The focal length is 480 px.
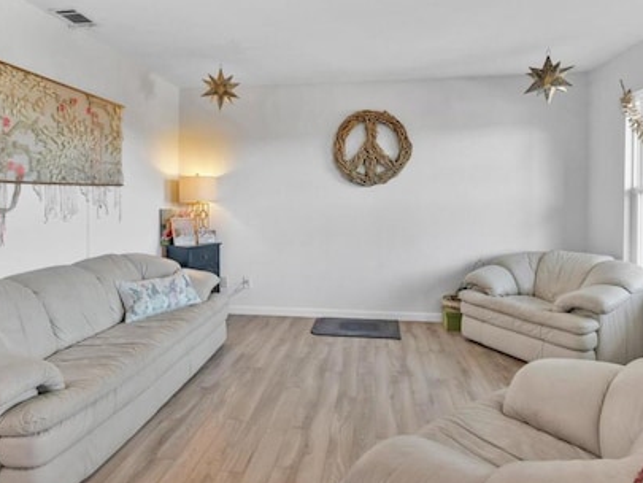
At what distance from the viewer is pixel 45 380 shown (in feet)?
6.74

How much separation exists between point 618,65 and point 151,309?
4437 mm

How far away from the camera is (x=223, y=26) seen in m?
3.37

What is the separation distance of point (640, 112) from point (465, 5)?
1964mm

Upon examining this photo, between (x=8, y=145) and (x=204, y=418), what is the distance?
2072mm

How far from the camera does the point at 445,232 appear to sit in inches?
199

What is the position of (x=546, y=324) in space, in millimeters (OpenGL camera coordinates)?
(1740, -633, -3767)

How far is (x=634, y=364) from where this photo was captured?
175cm

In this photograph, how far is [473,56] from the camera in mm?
4135

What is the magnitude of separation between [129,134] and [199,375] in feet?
7.54

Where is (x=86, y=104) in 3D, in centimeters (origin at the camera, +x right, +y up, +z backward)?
(-185, 108, -362)

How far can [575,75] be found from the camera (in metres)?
4.76

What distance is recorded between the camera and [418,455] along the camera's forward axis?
4.42 feet

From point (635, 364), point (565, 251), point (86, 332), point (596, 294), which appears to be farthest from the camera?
point (565, 251)

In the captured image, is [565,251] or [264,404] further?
[565,251]

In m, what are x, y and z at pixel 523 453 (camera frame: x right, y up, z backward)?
(0.70, -0.74, -1.74)

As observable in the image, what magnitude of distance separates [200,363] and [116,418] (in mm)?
1142

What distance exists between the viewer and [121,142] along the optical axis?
418cm

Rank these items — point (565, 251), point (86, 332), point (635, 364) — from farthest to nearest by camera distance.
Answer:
point (565, 251)
point (86, 332)
point (635, 364)

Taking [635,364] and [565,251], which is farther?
[565,251]

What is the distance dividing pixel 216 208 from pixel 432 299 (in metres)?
2.58

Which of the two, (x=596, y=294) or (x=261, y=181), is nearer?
(x=596, y=294)

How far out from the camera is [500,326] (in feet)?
13.5
